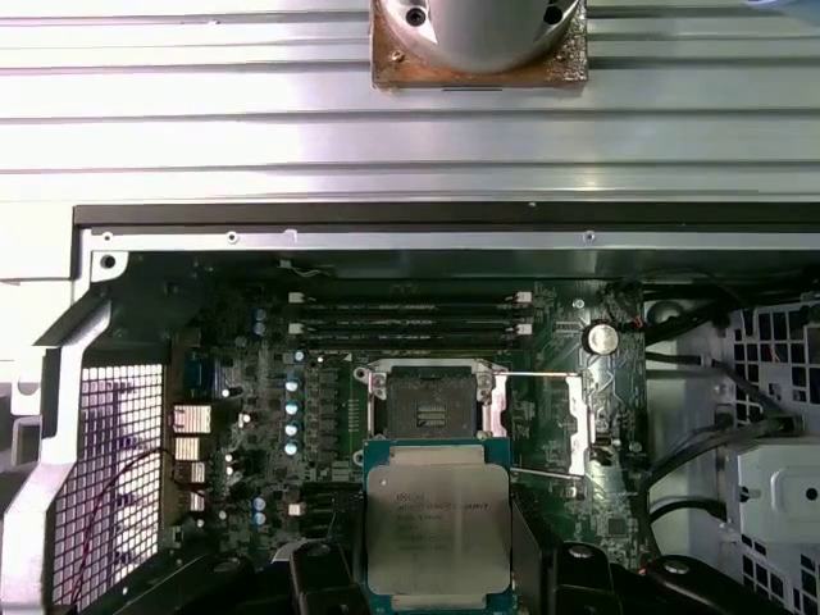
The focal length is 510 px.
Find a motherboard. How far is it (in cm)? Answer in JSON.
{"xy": [311, 368], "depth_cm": 34.1}
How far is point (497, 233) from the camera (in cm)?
19.4
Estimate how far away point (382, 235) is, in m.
0.195
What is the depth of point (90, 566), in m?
0.237
